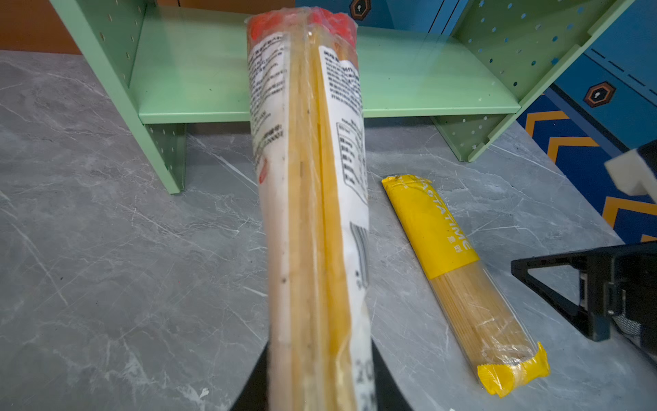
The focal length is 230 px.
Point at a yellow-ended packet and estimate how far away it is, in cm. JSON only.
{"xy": [507, 360], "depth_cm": 24.4}
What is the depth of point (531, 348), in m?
0.247
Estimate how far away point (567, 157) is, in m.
0.540
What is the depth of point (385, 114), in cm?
27.7
